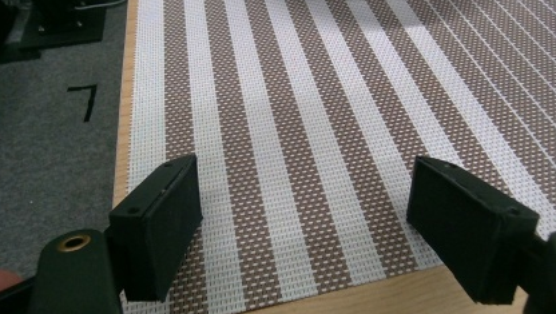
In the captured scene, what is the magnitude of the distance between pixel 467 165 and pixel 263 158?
79mm

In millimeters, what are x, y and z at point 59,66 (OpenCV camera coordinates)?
(-782, -326, 1034)

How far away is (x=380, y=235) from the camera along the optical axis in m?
0.098

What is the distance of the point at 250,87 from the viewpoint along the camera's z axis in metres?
0.131

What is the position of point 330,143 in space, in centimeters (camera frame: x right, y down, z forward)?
(2.1, -0.5, 11.6)

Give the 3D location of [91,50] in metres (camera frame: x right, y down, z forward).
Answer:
(-0.693, -0.398, 1.075)

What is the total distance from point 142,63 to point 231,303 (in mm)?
116

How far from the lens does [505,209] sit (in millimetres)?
61

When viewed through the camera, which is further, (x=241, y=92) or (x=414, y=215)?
(x=241, y=92)

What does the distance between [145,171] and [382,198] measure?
0.293ft

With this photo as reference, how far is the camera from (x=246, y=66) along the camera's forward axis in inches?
5.44

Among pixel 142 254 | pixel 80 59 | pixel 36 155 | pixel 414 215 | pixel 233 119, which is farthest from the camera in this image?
pixel 80 59

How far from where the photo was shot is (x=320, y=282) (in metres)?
0.091

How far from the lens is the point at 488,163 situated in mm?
111

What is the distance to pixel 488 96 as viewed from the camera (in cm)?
12.8

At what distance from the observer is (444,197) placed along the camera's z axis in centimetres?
7.4

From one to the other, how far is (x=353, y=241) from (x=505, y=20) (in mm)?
152

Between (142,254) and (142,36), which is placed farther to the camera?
(142,36)

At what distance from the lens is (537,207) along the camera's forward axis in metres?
0.102

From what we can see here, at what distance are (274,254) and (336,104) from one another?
6.8 centimetres

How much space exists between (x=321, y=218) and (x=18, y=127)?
3.786 ft

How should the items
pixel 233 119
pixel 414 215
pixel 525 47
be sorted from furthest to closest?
pixel 525 47 > pixel 233 119 > pixel 414 215

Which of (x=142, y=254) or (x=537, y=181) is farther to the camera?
(x=537, y=181)
